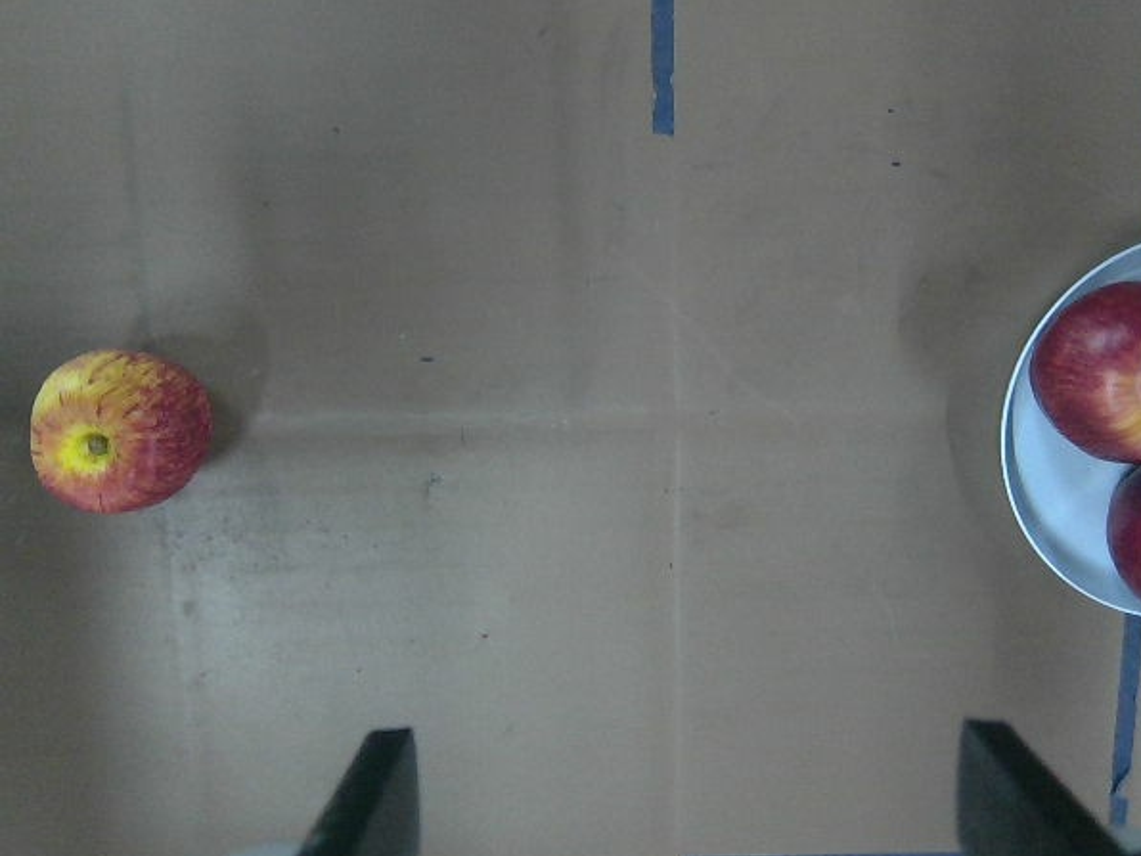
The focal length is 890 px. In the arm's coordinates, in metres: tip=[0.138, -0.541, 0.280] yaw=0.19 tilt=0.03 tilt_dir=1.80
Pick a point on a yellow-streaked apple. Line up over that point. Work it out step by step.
Yellow-streaked apple: at (121, 420)
Going straight down, the gripper lands at: (643, 495)
Gap right in the picture ≈ -0.217 m
Gap up in the picture ≈ 0.048 m
Picture right, in the arm's axes = (cos(yaw), sin(yaw)) = (cos(0.19), sin(0.19)) = (0.982, 0.189)
Picture up, in the arm's axes = (-sin(yaw), cos(yaw)) = (-0.189, 0.982)
Move = gap right × picture right + gap up × picture up = -0.217 × (0.982, 0.189) + 0.048 × (-0.189, 0.982) = (-0.222, 0.006) m
Goal = tip + move = (0.138, -0.541) + (-0.222, 0.006) = (-0.084, -0.535) m
Distance to move = √((-0.222)² + 0.006²) = 0.222 m
Already lined up (within 0.02 m)? 0.222 ≥ 0.02, so no
